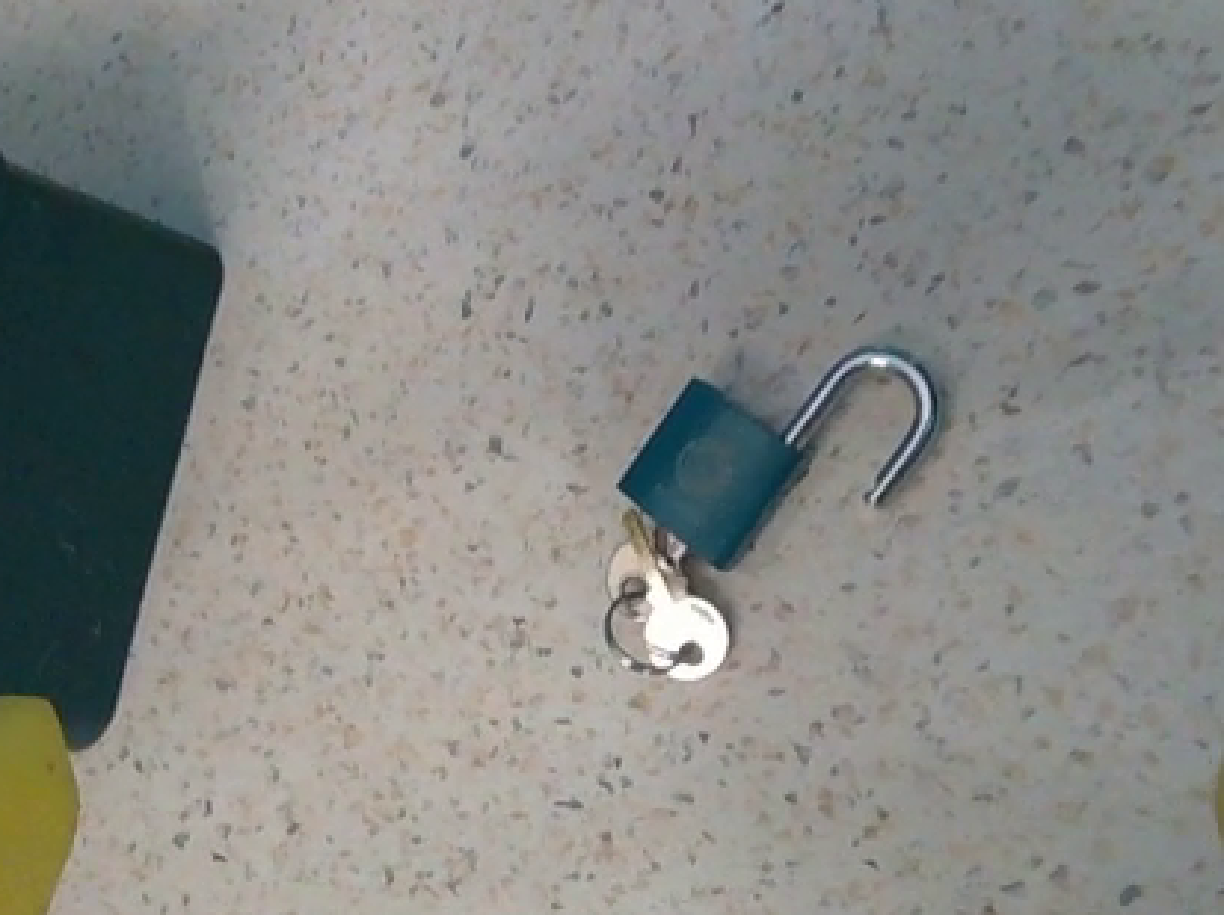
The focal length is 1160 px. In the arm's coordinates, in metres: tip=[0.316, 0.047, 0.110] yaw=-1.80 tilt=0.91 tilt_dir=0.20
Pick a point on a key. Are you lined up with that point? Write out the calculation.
Key: at (665, 626)
Going straight down, the gripper lands at: (952, 744)
Offset right in the image ≈ -0.049 m
Offset up in the image ≈ 0.020 m
Image right, in the arm's axes = (cos(yaw), sin(yaw)) = (cos(-1.80), sin(-1.80)) = (-0.227, -0.974)
Image up, in the arm's axes = (-sin(yaw), cos(yaw)) = (0.974, -0.227)
Move = offset right × image right + offset up × image up = -0.049 × (-0.227, -0.974) + 0.020 × (0.974, -0.227) = (0.031, 0.043) m
Goal = tip + move = (0.316, 0.047) + (0.031, 0.043) = (0.347, 0.090) m
Distance to move = √(0.031² + 0.043²) = 0.053 m
Lined up (within 0.02 m)? 0.053 ≥ 0.02, so no
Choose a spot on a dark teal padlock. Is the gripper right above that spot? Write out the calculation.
Dark teal padlock: at (709, 460)
Going straight down, the gripper lands at: (952, 744)
Offset right in the image ≈ -0.034 m
Offset up in the image ≈ 0.046 m
Image right, in the arm's axes = (cos(yaw), sin(yaw)) = (cos(-1.80), sin(-1.80)) = (-0.227, -0.974)
Image up, in the arm's axes = (-sin(yaw), cos(yaw)) = (0.974, -0.227)
Move = offset right × image right + offset up × image up = -0.034 × (-0.227, -0.974) + 0.046 × (0.974, -0.227) = (0.053, 0.023) m
Goal = tip + move = (0.316, 0.047) + (0.053, 0.023) = (0.369, 0.070) m
Distance to move = √(0.053² + 0.023²) = 0.058 m
Lined up (within 0.02 m)? 0.058 ≥ 0.02, so no
